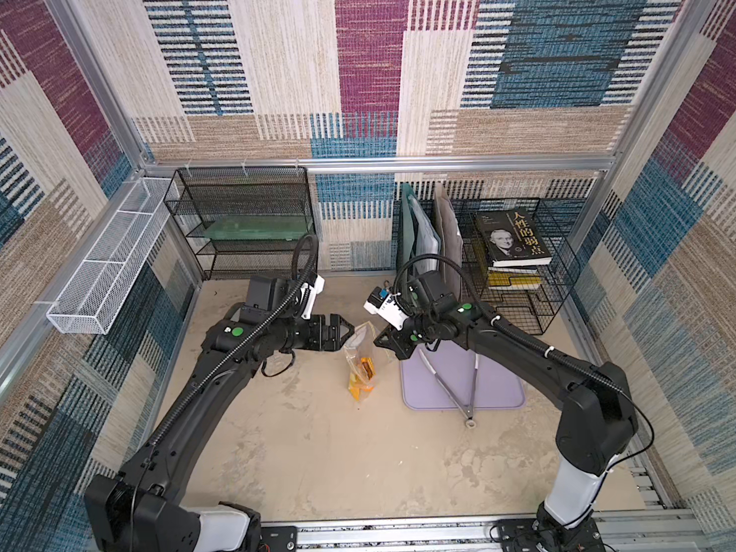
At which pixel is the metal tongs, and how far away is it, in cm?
(470, 424), 89.1 cm
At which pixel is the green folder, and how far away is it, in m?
(407, 205), 0.989 m
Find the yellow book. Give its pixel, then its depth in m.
(508, 278), 0.923 m
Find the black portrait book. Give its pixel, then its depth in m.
(511, 239), 0.997 m
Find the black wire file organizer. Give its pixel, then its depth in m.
(528, 254), 0.954 m
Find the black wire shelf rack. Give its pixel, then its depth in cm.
(236, 219), 108.4 cm
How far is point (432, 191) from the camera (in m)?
1.034
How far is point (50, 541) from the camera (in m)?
0.675
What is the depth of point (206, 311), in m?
1.141
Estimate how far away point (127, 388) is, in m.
0.893
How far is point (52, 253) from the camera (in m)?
0.688
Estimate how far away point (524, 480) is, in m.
0.832
